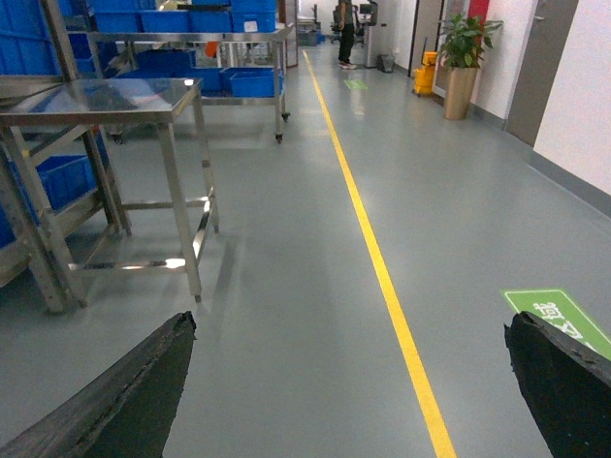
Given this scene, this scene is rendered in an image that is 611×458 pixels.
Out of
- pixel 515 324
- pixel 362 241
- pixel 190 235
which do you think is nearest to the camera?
pixel 515 324

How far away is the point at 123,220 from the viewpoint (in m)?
2.029

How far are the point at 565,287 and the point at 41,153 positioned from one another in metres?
2.148

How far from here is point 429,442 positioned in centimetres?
108.4

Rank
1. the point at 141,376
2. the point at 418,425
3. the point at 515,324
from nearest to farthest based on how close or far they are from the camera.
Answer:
the point at 141,376 → the point at 515,324 → the point at 418,425

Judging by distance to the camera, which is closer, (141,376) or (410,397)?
(141,376)

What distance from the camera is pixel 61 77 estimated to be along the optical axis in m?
1.677

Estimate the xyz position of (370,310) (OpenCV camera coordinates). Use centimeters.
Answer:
(26.5, 33.1, 156.6)

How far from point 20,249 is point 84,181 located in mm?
685

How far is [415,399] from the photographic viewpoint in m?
1.206

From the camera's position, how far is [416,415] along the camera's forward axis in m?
1.155

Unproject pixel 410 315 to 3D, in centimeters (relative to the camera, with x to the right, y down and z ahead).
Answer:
(42.1, 34.6, 154.1)

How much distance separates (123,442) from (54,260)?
1719mm

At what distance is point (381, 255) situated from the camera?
6.302 ft

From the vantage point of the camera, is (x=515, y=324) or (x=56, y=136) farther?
(x=56, y=136)

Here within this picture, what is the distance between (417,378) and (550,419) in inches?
51.88

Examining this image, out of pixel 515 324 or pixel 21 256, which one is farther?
pixel 21 256

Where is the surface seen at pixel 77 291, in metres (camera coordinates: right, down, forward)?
(-0.908, 0.252, 1.554)

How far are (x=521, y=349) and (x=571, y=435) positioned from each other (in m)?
0.020

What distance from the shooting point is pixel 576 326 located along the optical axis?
4.841 feet

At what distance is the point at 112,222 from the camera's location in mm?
2044

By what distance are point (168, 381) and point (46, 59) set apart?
2.011 metres

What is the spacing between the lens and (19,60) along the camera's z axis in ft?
4.896
